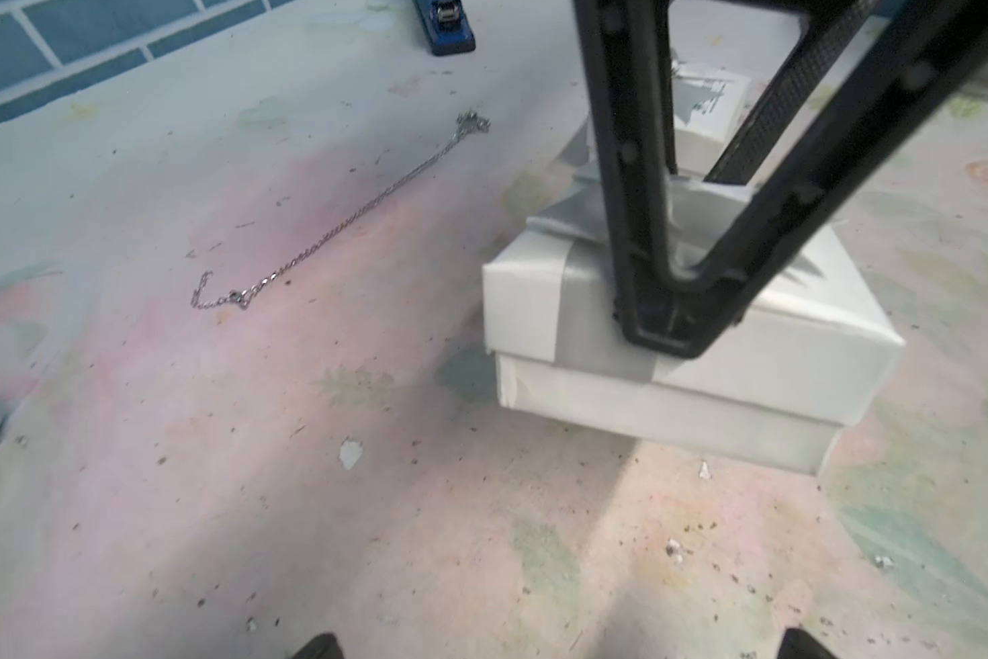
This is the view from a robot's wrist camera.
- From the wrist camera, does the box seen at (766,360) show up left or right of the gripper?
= right
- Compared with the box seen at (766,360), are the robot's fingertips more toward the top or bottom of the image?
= bottom
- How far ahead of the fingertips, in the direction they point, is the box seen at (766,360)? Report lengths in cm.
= 1.8
